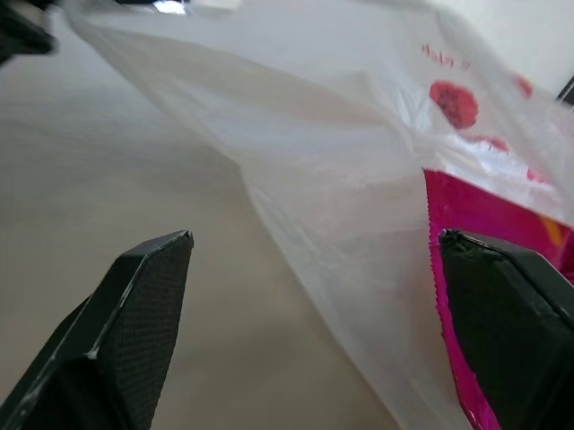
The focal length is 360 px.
Camera distance of the spot at <497, 394>?
Answer:
72 mm
Using depth, how far is the spot at <497, 394> from the spot at <466, 272>?
Answer:
26 mm
Tell me the distance from the viewpoint to the spot at <466, 272>.
Answer:
83 mm
Find the depth of the spot at <50, 362>.
Answer:
56 mm
How much distance separates the camera from the spot at <178, 315>?
Answer:
87 mm
Could you work out the distance between the spot at <500, 364> and the spot at <50, 362>?
Answer:
83 mm
